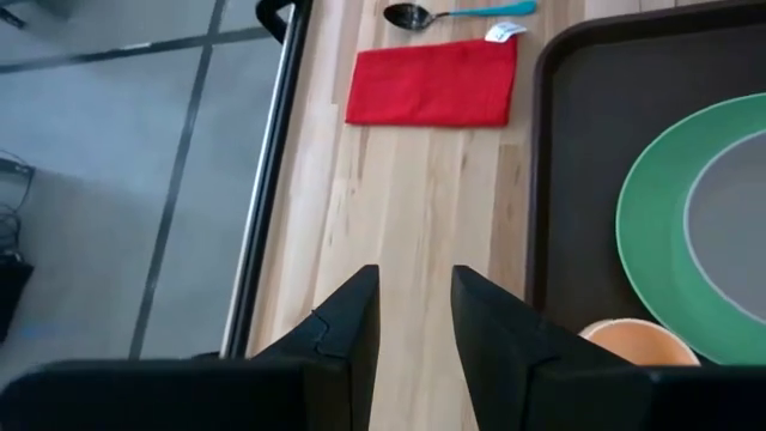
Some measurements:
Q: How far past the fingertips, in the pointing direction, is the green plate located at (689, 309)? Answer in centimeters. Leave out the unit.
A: 20.6
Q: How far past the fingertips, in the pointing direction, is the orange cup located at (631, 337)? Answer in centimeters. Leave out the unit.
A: 16.6
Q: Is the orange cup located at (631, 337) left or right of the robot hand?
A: right
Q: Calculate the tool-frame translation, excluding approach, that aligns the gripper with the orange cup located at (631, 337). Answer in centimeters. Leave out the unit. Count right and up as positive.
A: (19.0, -14.3)
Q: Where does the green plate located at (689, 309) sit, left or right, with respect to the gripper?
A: right
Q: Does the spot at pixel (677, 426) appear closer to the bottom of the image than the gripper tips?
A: yes
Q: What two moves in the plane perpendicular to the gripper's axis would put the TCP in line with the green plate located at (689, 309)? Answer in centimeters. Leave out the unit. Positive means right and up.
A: (26.8, -14.3)
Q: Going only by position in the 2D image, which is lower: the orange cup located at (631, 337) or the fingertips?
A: the orange cup located at (631, 337)
